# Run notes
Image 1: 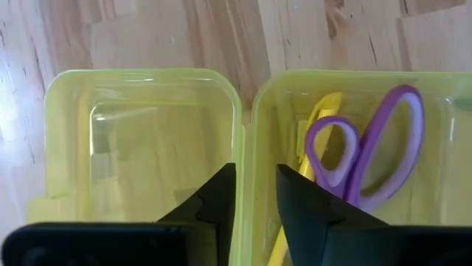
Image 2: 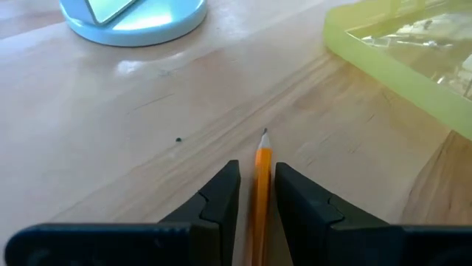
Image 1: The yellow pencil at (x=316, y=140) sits 15.9 cm from the camera.
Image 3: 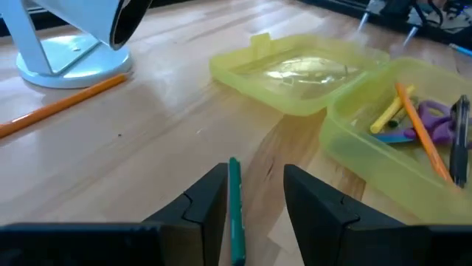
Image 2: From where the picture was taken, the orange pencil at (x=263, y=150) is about 11.7 cm away.
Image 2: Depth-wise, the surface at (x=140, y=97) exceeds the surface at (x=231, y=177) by 5.2 cm.
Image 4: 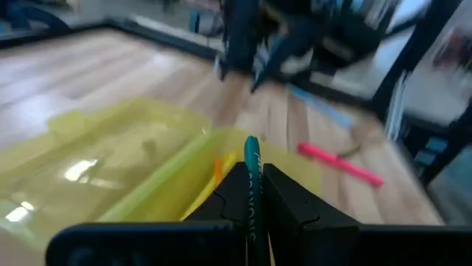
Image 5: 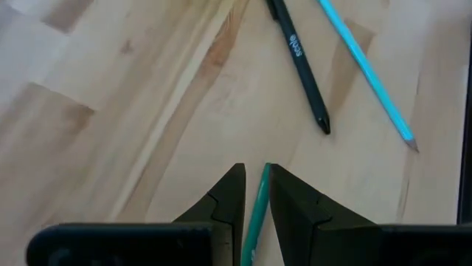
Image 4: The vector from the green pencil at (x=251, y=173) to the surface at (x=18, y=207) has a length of 21.8 cm.
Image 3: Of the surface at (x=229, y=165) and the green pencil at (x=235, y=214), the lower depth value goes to the green pencil at (x=235, y=214).
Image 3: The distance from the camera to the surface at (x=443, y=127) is 23.3 cm.
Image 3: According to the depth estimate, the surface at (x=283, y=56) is 34.3 cm from the camera.
